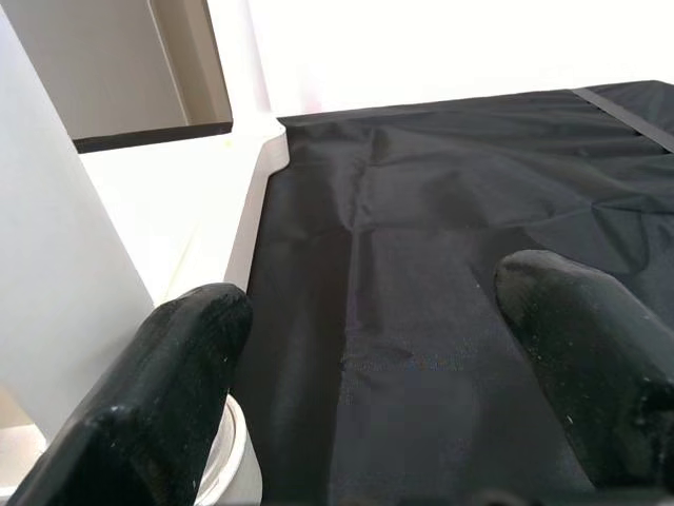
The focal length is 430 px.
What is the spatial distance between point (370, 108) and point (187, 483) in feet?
1.926

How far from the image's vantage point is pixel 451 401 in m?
0.190

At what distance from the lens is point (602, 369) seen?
0.067m

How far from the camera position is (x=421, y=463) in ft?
0.547

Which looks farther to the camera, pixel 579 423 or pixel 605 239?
pixel 605 239

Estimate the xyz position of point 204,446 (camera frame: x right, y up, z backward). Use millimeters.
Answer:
(-24, -35, -75)

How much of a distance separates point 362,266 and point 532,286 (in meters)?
0.188

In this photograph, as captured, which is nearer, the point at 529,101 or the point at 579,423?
the point at 579,423

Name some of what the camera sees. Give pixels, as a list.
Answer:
- leg [53,264]

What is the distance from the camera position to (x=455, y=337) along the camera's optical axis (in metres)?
0.222

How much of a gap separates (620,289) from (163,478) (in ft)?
0.271

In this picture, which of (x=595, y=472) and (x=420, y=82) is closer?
(x=595, y=472)

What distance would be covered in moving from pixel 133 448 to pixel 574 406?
2.83 inches

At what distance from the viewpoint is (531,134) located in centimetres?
46.7

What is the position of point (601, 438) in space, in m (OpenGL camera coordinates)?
(0.042, -0.030, -0.068)

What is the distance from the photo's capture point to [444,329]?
0.227m

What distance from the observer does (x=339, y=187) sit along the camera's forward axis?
0.376 metres

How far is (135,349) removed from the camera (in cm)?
7.2
